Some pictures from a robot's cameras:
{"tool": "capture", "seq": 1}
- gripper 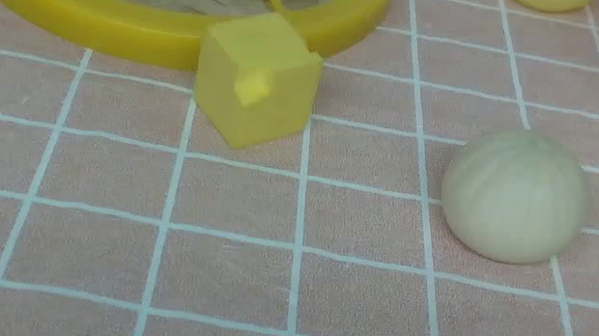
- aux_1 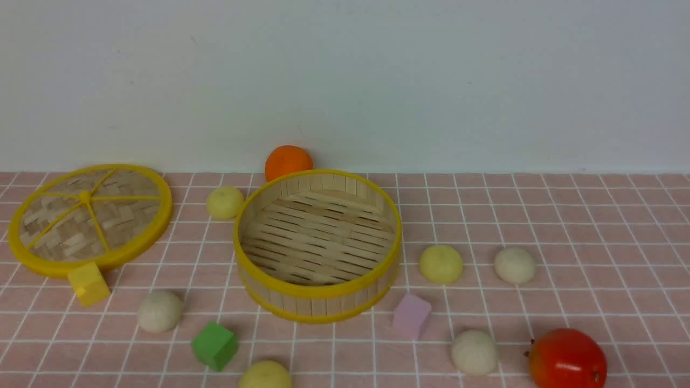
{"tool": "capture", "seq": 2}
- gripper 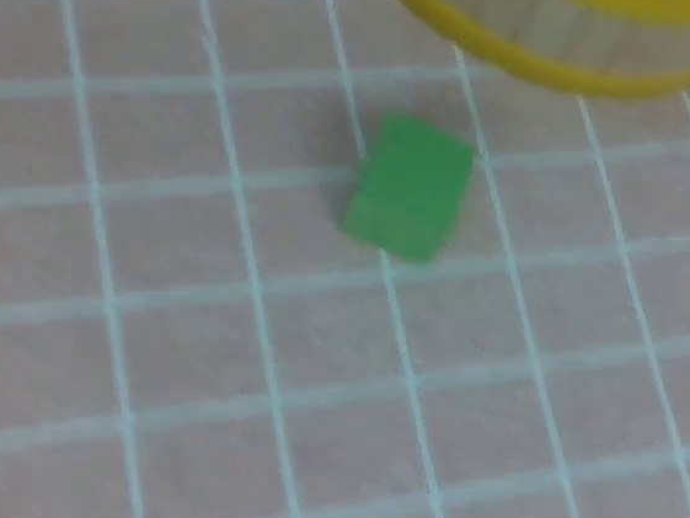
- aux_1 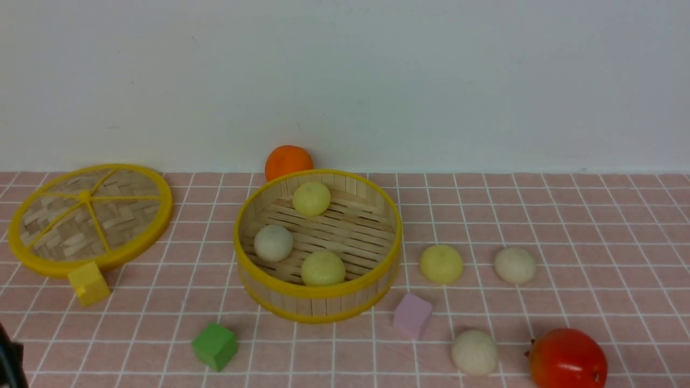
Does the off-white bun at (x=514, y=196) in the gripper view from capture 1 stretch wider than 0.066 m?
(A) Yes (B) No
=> B
